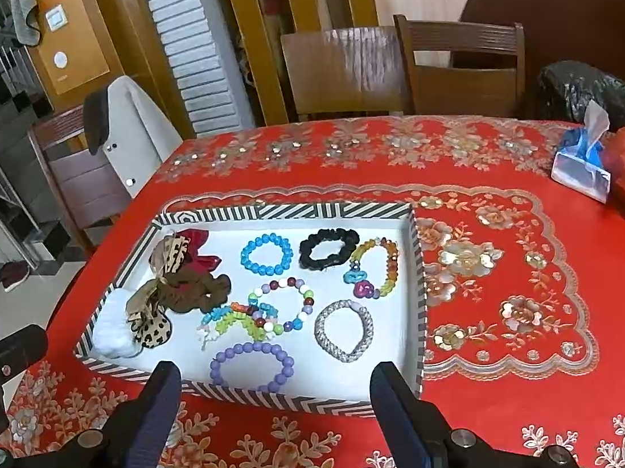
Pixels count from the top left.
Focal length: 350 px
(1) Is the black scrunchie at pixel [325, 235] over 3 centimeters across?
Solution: yep
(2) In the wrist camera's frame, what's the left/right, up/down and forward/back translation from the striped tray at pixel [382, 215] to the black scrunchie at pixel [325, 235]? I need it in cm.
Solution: left: 6.3 centimeters, down: 2.3 centimeters and forward: 1.4 centimeters
